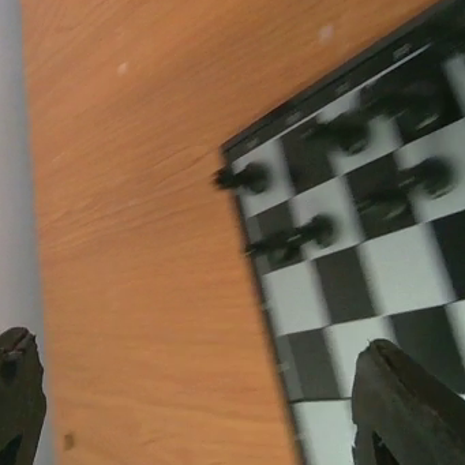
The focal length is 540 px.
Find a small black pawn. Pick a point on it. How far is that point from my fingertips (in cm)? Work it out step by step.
Where the fingertips would meet: at (204, 357), depth ~ 9.6 cm
Small black pawn: at (252, 177), depth ~ 27.6 cm
Ahead = object depth - fingertip depth = 27.6 - 9.6 = 18.0 cm
Right of the fingertips ~ 2.8 cm
Down from the fingertips ~ -3.2 cm
Straight-line distance = sqrt(ahead**2 + right**2 + down**2) = sqrt(18.0**2 + 2.8**2 + (-3.2)**2) = 18.5 cm
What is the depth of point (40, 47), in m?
0.575
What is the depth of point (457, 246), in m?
0.198
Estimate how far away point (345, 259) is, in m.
0.238
